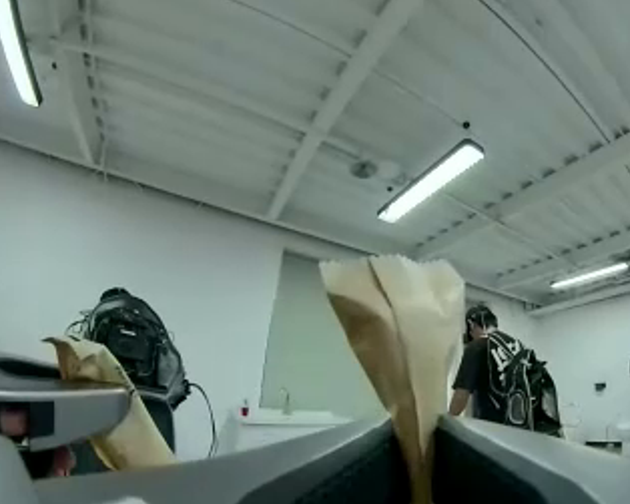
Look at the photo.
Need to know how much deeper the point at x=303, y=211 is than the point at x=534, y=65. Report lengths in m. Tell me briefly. My estimate is 2.06 meters.
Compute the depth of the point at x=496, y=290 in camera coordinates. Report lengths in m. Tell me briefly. Looks like 3.91 meters.
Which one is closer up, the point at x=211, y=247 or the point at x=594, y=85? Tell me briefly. I'd say the point at x=594, y=85.
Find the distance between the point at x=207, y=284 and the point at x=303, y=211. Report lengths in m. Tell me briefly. The distance is about 1.20 meters.
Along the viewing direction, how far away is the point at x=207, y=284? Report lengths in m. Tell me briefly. Depth: 2.98 meters.
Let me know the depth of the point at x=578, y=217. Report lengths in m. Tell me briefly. 2.35 meters.
